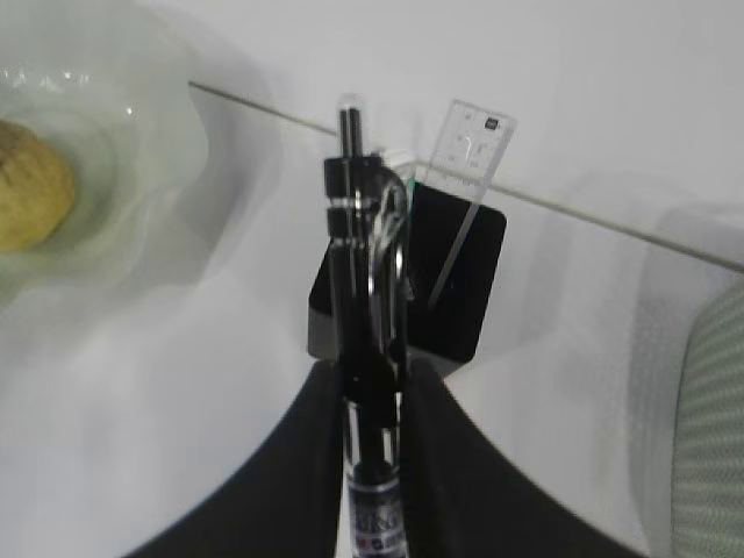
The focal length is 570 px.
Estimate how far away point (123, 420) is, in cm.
31.6
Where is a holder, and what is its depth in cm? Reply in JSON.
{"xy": [465, 273], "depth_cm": 26.2}
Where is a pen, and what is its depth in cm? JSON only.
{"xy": [362, 257], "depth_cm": 10.4}
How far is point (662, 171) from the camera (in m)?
0.396
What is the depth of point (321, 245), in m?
0.358
